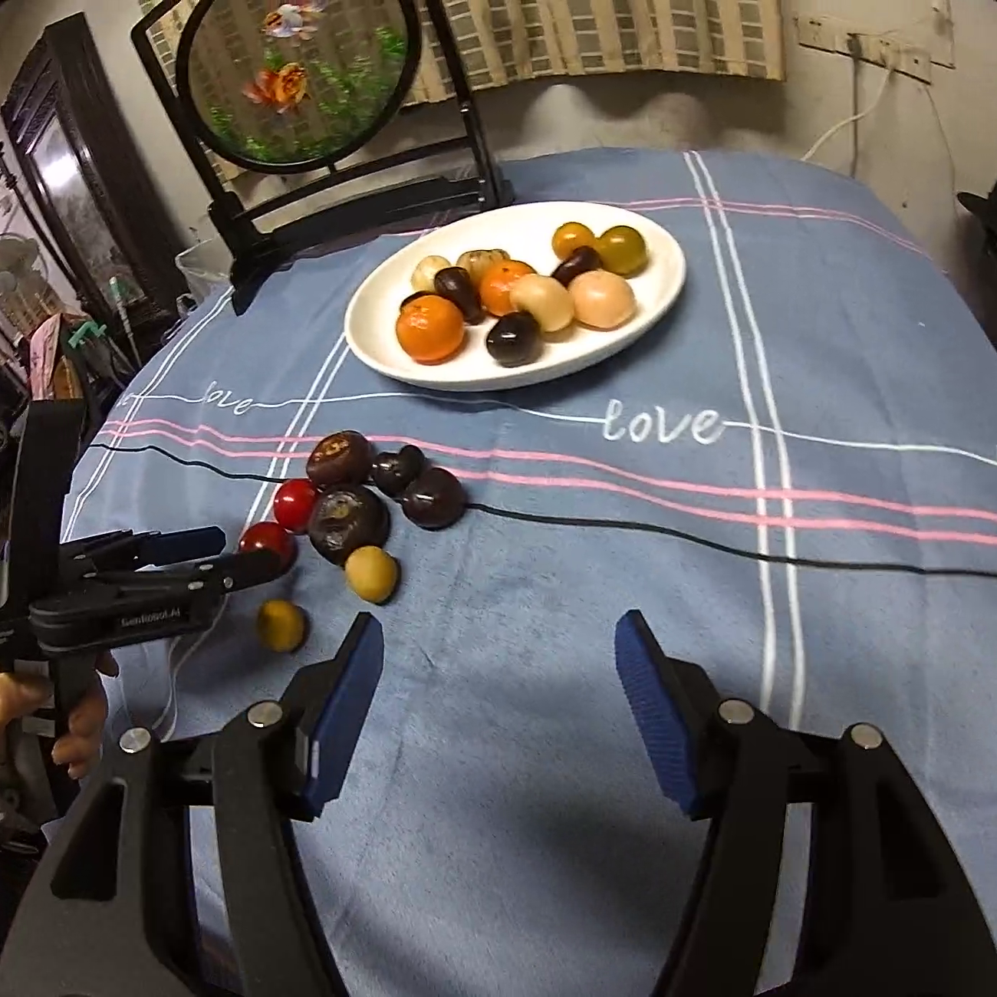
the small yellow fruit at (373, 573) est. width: 1.1 in
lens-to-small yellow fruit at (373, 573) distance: 8.6 in
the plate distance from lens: 15.0 in
